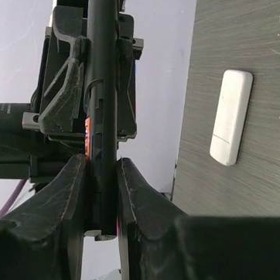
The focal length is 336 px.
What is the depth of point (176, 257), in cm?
3.9
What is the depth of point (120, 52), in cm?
15.9
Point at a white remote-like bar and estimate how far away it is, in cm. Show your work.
Position in the image: (231, 117)
Opposite edges: (222, 164), (239, 70)
Size in pixels = sqrt((239 - 222)^2 + (164 - 70)^2) = 96 px
Actual size: about 13.5 cm
Distance from the camera = focal length * actual size / size in pixels = 336 * 13.5 / 96 = 47.2 cm
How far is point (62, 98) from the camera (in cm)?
18.3
